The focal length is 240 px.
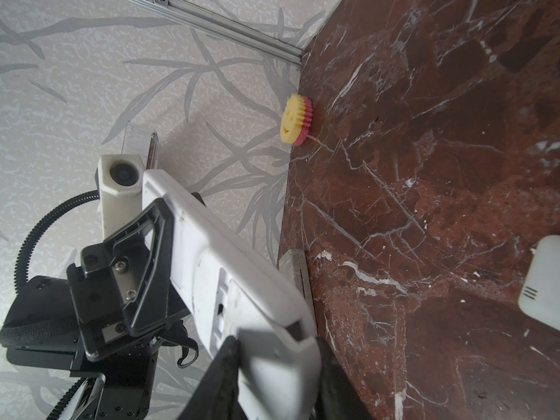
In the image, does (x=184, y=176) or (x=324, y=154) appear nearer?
(x=324, y=154)

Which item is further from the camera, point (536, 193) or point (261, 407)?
point (536, 193)

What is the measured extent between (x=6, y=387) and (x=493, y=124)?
940 millimetres

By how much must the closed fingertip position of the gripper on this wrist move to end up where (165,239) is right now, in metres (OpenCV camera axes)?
(-0.059, -0.036, 0.035)

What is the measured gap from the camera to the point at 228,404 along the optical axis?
7.3cm

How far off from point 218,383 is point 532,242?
0.231 meters

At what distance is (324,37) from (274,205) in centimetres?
40.4

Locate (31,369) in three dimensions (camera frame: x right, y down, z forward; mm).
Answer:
(-561, 336, 507)

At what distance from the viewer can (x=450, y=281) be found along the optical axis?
225 millimetres

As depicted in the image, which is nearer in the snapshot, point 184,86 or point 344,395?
point 344,395

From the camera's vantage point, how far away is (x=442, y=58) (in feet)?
0.860

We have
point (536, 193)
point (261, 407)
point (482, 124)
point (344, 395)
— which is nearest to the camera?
point (344, 395)

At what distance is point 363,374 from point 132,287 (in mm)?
294

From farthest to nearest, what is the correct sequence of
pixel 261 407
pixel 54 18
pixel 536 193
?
1. pixel 54 18
2. pixel 536 193
3. pixel 261 407

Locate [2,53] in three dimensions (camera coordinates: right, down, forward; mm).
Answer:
(-582, -309, 475)

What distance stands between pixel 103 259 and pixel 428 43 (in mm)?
383

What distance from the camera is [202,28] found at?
1.994 feet

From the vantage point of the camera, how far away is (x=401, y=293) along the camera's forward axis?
27.0 centimetres

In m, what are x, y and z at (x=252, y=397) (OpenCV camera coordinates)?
(-0.011, 0.066, 0.088)

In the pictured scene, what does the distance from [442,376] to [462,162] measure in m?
0.186

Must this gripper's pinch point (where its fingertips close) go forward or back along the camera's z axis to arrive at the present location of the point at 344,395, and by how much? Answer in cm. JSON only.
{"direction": "back", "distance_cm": 3.0}

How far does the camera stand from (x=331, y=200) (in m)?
0.425

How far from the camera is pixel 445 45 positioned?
261mm

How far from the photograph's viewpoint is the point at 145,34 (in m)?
0.570

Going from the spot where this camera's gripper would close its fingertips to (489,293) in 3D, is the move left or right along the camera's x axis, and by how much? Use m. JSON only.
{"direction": "right", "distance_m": 0.173}

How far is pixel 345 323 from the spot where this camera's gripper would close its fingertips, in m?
0.294

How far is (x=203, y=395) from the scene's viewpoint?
6.3 centimetres
